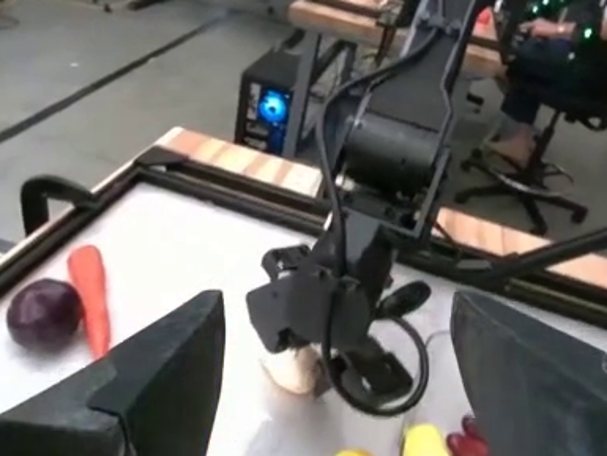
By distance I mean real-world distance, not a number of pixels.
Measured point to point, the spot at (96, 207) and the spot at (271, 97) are 169.1 centimeters apart.
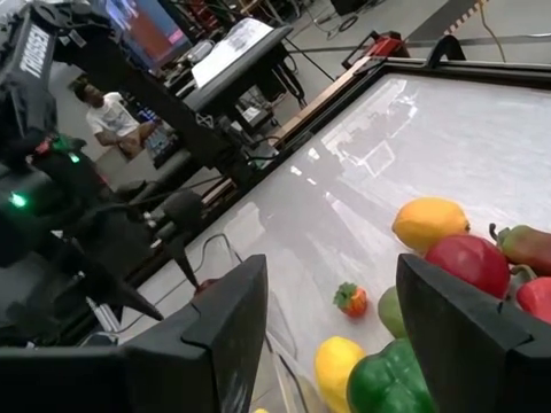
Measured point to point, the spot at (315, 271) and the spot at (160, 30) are 92.9 centimeters apart.
